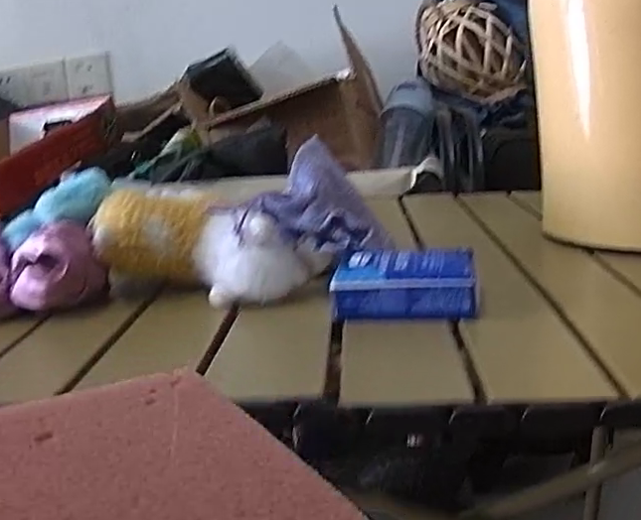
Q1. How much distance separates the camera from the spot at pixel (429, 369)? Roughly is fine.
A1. 32 centimetres.

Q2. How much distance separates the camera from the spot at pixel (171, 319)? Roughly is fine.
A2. 42 centimetres.

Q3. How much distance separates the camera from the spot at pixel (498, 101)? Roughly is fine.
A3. 118 centimetres.

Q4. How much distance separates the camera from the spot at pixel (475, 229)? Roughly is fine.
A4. 61 centimetres.

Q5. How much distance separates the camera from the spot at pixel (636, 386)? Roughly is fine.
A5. 28 centimetres.

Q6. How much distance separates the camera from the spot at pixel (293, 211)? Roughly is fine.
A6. 43 centimetres.

